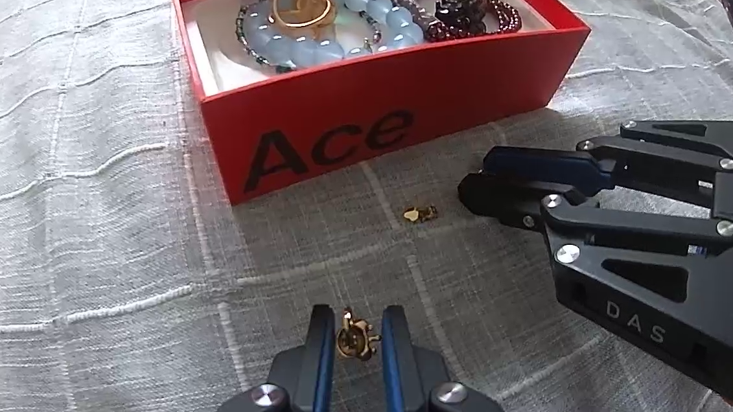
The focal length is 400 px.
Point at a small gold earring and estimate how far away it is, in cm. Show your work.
Pixel: (355, 336)
Edge pixels: (352, 358), (363, 318)
Apparent size = sqrt((363 - 352)^2 + (358 - 318)^2) = 41 px
Real size: about 1.3 cm
Distance = focal length * real size / apparent size = 400 * 1.3 / 41 = 12.7 cm
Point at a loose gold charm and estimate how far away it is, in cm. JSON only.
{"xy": [420, 213], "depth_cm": 15.7}
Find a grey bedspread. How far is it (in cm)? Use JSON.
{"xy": [49, 200], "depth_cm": 14.1}
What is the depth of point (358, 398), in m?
0.12
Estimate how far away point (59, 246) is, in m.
0.13
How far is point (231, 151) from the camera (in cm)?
12.6
